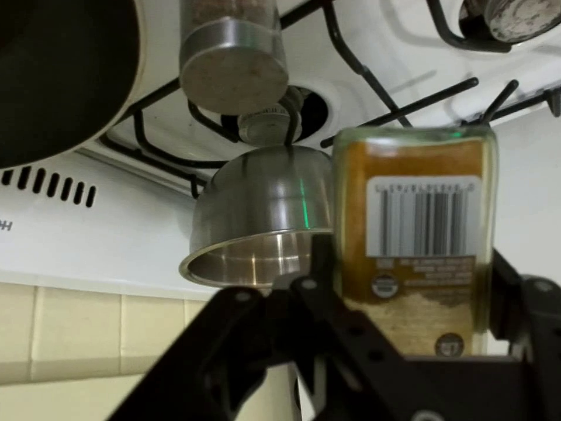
Taking the spice bottle at (422, 216) as the reference, the spot at (111, 130) is farther away by twenty-four centimetres.
Comparing how far the spot at (376, 192) and the steel pot at (267, 199) are from the camera, the farther is the steel pot at (267, 199).
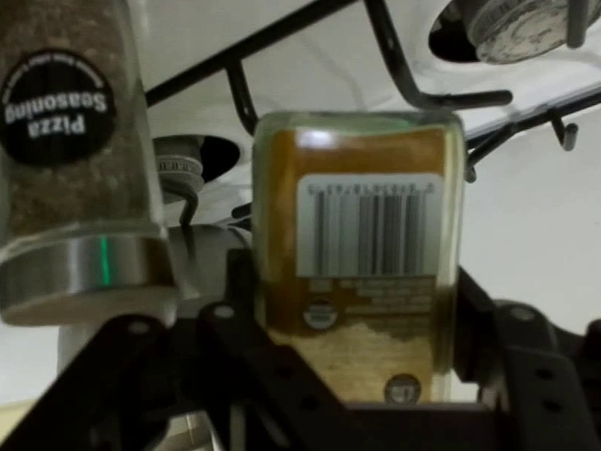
Taking the spice bottle at (366, 153) as the reference, the stove at (186, 19) is farther away by four centimetres.
Comparing how far the spot at (591, 255) and the silver-capped Pizza Seasoning jar at (68, 191) are from the camera, the farther is the spot at (591, 255).
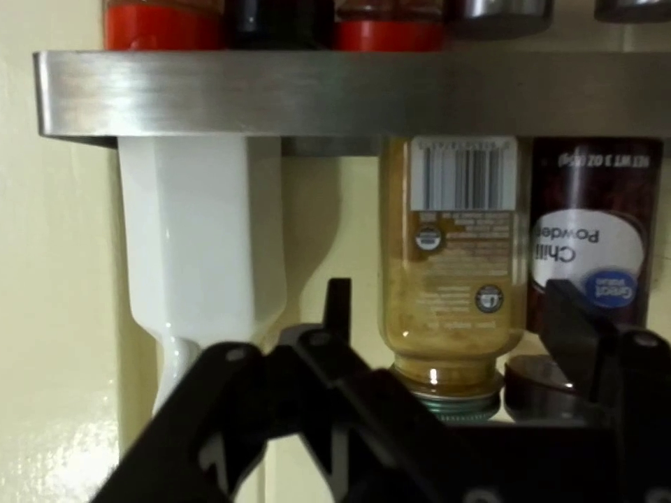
Taking the spice bottle at (453, 266) as the reference, the spot at (29, 442) is farther away by seven centimetres.
Comparing how far the spot at (521, 111) and the white bottle at (200, 223) are from the camera, the farther is the white bottle at (200, 223).
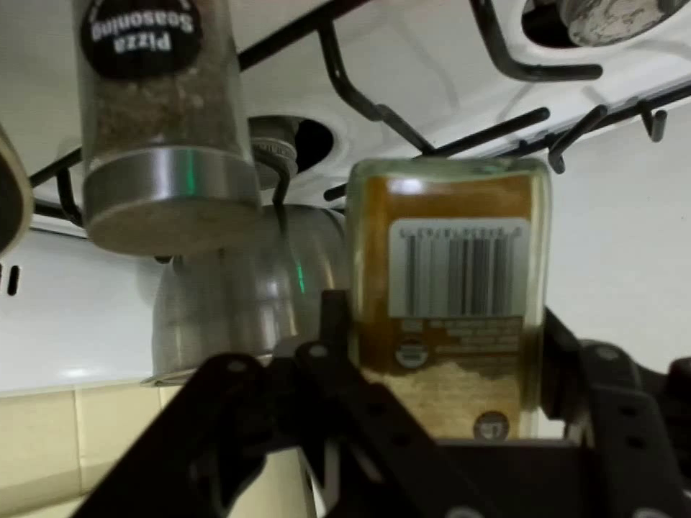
Taking the Pizza Seasoning jar at (165, 121) as the reference, the raised grate bars at (554, 73) is farther away by eleven centimetres.
Comparing how far the spot at (263, 62) and the spot at (74, 370) are from the camera, the farther is the spot at (74, 370).
